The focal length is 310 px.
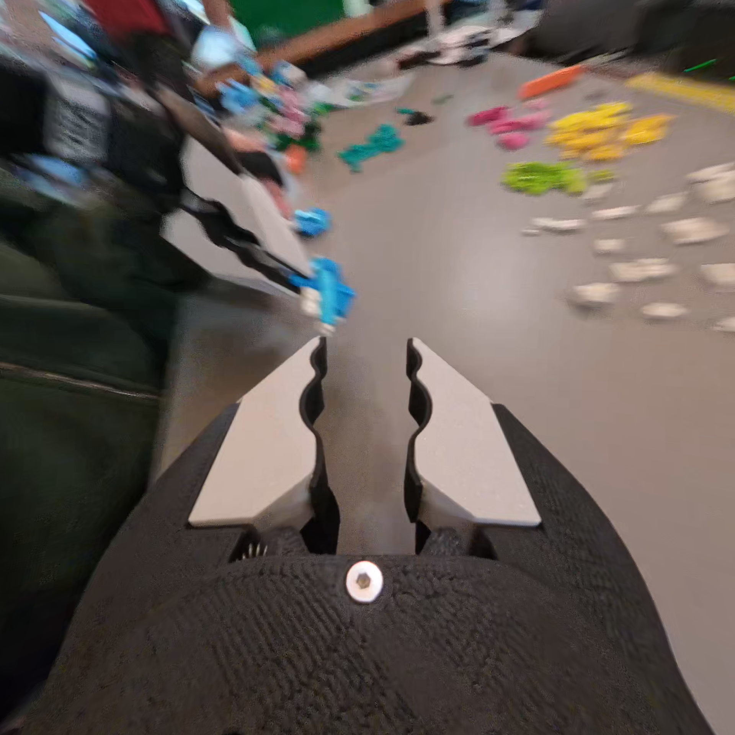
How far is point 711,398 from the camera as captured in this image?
0.531ft

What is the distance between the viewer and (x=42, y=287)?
0.246 meters

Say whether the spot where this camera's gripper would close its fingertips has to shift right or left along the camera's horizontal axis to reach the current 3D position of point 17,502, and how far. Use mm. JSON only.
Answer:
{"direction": "left", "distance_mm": 212}

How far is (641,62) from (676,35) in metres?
0.043

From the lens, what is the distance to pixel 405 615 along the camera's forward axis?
46mm

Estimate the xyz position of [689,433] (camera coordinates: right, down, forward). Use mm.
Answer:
(162, 33, 155)

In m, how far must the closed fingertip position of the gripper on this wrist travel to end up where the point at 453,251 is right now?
0.169

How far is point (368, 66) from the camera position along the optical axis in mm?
721

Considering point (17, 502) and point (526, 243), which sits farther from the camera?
point (526, 243)

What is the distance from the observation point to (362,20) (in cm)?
72.0

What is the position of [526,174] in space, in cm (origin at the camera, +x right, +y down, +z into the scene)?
(15.9, -19.4, 31.0)

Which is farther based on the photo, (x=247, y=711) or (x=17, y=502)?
(x=17, y=502)

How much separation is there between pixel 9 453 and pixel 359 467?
0.215 metres

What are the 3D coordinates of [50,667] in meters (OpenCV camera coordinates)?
(-0.217, 0.205, 0.211)

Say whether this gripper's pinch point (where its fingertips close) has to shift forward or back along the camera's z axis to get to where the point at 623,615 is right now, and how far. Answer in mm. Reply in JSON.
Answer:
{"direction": "back", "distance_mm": 104}

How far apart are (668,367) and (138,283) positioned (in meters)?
0.415

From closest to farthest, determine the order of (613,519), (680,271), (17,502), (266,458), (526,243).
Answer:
(266,458) → (613,519) → (17,502) → (680,271) → (526,243)

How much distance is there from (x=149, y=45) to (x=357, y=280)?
169.3 cm

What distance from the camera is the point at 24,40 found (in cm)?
148.8

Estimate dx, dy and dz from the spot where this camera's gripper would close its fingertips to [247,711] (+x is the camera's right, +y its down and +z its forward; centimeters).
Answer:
(-1.5, 5.6, -11.5)

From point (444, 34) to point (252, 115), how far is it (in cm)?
46.5

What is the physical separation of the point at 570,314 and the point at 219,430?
0.225 metres

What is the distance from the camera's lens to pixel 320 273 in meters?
0.187

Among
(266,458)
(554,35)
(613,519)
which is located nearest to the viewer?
(266,458)

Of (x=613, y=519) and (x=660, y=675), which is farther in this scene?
(x=613, y=519)

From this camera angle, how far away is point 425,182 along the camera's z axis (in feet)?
1.168

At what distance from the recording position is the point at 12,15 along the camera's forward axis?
147.2 centimetres
